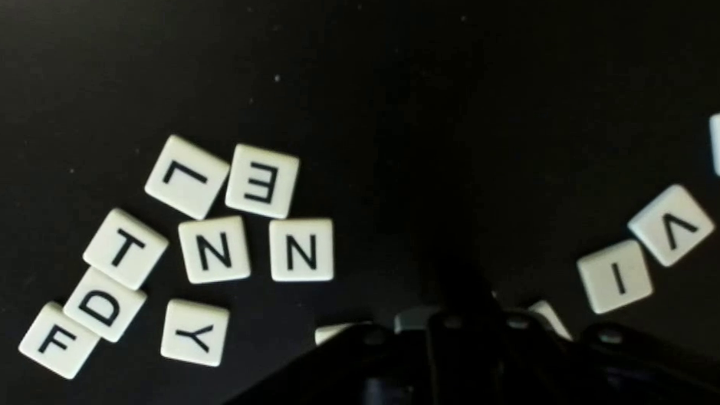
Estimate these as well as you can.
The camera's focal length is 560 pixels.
the surface at <503, 179> depth from viewpoint (inches):
6.5
the surface at <53, 334> z-depth (inches):
6.7
distance camera to the surface at <649, 78> (inches):
6.3
estimated depth of the surface at <636, 71> (inches):
6.3
the surface at <31, 297> depth from viewpoint (inches):
6.6
distance from camera to the surface at <629, 217> (inches):
6.7
